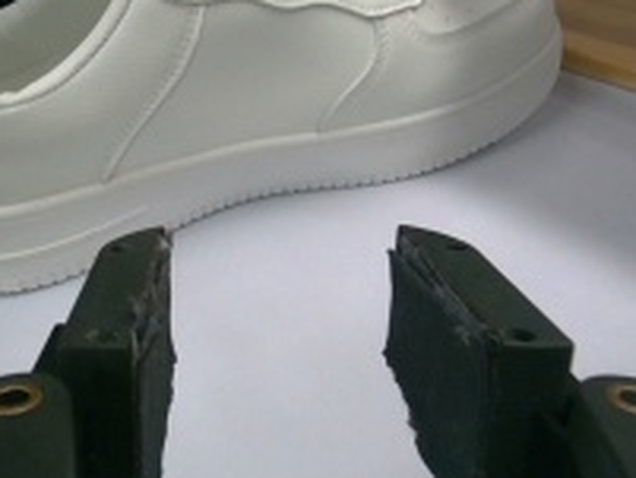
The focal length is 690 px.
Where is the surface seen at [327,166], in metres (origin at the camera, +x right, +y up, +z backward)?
(0.003, 0.028, -0.272)

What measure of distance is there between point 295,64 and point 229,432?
0.412 ft

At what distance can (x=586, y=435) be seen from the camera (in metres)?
0.071

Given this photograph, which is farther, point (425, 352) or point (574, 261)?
point (574, 261)

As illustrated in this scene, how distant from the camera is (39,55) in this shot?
242 mm

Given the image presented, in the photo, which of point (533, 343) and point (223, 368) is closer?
point (533, 343)

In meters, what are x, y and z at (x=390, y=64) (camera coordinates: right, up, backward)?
(0.025, 0.063, -0.256)

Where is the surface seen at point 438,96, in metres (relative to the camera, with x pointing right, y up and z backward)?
(0.044, 0.054, -0.269)

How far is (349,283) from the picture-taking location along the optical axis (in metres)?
0.244

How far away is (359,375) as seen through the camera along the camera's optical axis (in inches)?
8.48

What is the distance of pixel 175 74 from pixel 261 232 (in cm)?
7.2

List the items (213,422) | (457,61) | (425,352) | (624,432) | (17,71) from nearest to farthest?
1. (624,432)
2. (425,352)
3. (213,422)
4. (17,71)
5. (457,61)

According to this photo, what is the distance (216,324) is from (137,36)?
0.318ft

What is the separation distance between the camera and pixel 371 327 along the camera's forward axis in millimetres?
229

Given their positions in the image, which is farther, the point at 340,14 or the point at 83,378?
the point at 340,14

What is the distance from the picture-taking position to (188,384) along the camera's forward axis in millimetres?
212

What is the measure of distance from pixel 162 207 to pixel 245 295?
0.047 metres

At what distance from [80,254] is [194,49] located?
3.35 inches

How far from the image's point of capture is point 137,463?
7.4 centimetres

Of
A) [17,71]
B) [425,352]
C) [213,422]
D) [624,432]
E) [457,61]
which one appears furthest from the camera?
[457,61]

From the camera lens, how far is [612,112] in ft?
1.052

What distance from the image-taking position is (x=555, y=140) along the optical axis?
30.6 cm

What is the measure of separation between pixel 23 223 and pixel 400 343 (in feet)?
0.550
